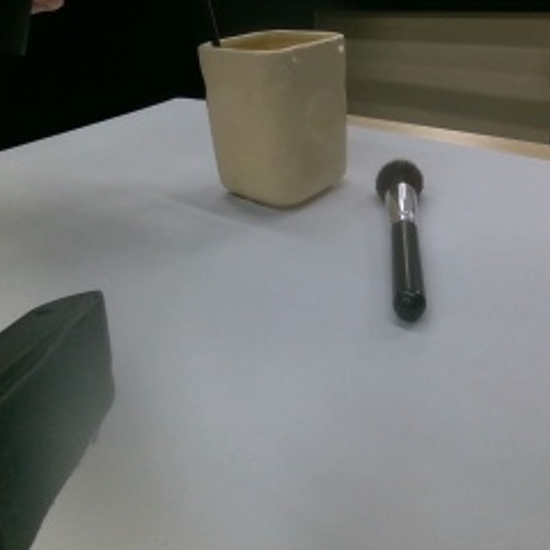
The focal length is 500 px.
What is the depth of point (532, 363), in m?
0.216
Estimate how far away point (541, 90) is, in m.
1.354
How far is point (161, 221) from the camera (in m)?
0.363
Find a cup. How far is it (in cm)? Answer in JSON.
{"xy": [276, 118], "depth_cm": 32.2}
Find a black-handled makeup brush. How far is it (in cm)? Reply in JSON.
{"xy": [406, 241], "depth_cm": 28.0}
